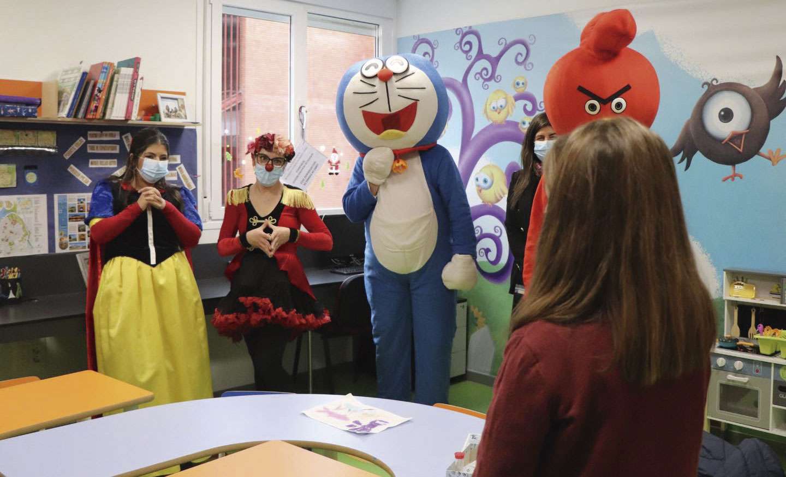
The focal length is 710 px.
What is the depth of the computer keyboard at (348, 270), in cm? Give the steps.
Edge pixels: (330, 271), (363, 267)
Real size ≈ 19.7 cm
Size in the image = √((363 − 330)² + (271 − 267)²) = 33 px
Distance = focal length × real size / size in the image = 710 × 19.7 / 33 = 423.8 cm
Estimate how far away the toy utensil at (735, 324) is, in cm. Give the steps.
Edge pixels: (738, 307), (733, 336)
Real size ≈ 14.1 cm
Size in the image = √((738 − 733)² + (336 − 307)²) = 29 px
Distance = focal length × real size / size in the image = 710 × 14.1 / 29 = 345.2 cm
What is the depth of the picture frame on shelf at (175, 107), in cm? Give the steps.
Edge pixels: (157, 107), (186, 107)
Real size ≈ 14.8 cm
Size in the image = 186 − 157 = 29 px
Distance = focal length × real size / size in the image = 710 × 14.8 / 29 = 362.3 cm
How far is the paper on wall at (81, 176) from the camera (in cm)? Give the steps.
Edge pixels: (68, 166), (91, 184)
Real size ≈ 14.1 cm
Size in the image = √((91 − 68)² + (184 − 166)²) = 29 px
Distance = focal length × real size / size in the image = 710 × 14.1 / 29 = 345.2 cm
